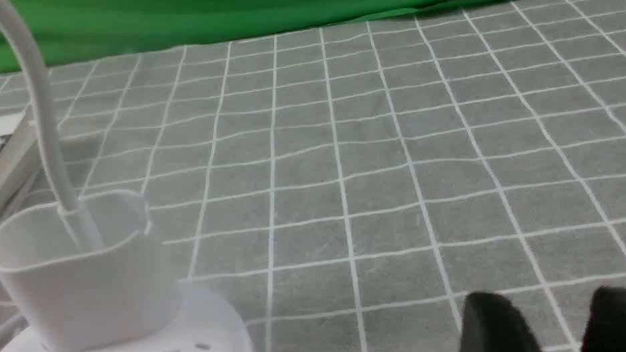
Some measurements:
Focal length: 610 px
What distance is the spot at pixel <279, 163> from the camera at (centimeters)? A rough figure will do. Around 42 centimeters.
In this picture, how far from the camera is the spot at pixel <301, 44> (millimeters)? Around 578 millimeters.
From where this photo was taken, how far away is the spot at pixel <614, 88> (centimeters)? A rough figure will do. Around 45 centimeters.
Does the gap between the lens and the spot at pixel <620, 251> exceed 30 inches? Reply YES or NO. NO.
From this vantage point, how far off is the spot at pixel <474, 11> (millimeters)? Around 589 millimeters.
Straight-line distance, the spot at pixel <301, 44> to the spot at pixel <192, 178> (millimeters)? Around 216 millimeters.
